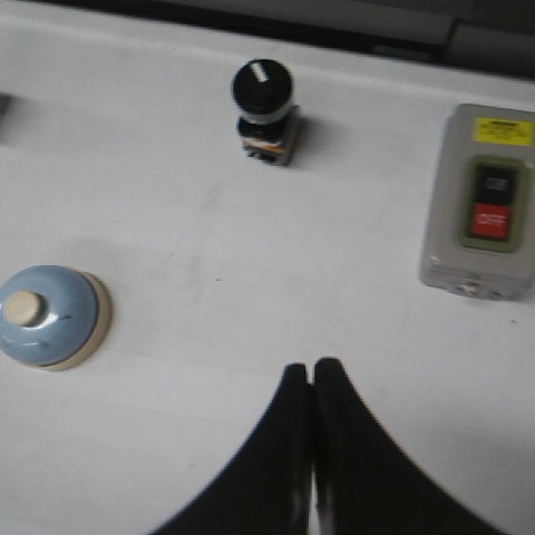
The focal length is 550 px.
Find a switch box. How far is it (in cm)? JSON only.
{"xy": [488, 203], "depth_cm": 29.8}
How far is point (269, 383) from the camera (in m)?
0.329
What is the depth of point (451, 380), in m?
0.325
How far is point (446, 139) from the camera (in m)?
0.320
